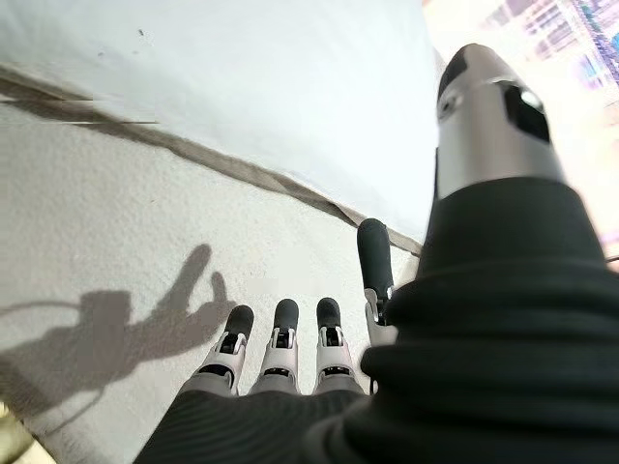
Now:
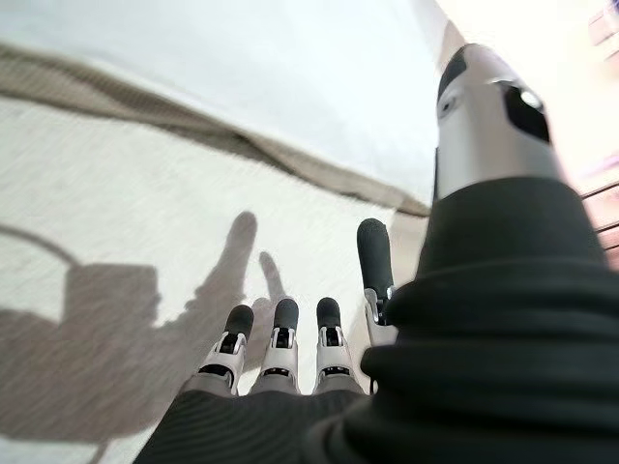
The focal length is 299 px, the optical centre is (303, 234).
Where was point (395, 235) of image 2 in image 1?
[416, 263]
